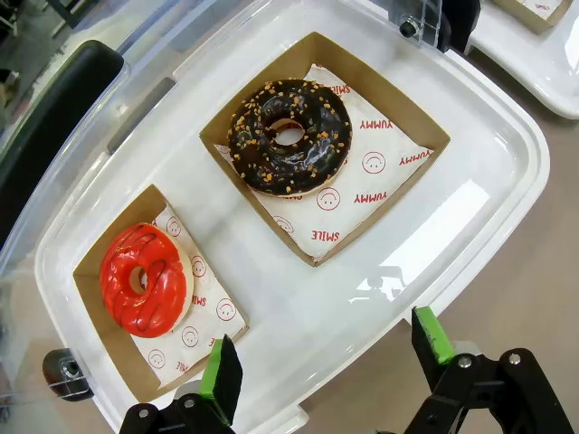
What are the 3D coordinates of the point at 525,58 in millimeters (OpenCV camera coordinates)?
(217, -150, 217)

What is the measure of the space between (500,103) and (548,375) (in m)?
0.228

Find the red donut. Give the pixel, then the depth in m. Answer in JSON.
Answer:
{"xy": [142, 279], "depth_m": 0.258}

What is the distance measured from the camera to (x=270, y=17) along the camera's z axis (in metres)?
0.272

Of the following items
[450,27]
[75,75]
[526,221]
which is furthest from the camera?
[526,221]

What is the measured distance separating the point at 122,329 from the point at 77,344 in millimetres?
64

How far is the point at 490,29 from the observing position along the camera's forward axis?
0.229 metres

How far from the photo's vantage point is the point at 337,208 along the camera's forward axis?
24.1 centimetres

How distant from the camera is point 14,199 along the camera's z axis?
7.9 cm

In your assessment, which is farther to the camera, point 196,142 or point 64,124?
point 196,142

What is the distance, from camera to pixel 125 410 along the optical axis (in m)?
0.246

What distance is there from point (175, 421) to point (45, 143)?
93 mm

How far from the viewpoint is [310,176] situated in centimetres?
22.9

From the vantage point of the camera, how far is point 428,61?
0.734 feet

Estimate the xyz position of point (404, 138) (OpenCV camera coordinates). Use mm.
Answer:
(88, -64, 235)

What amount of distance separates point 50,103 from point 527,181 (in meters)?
0.278

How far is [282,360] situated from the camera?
23.5 centimetres

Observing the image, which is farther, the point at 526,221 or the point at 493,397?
the point at 526,221
